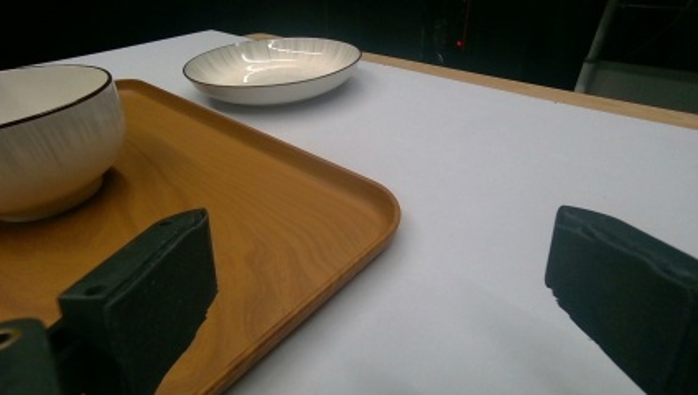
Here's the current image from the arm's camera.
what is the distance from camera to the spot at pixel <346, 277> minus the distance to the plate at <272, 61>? -11 in
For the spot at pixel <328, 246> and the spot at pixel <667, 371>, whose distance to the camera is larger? The spot at pixel <328, 246>
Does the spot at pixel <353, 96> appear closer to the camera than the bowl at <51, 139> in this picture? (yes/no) No
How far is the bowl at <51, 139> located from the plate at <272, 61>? 11 in
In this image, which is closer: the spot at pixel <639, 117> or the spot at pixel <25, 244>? The spot at pixel <25, 244>
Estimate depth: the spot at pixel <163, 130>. 12 in
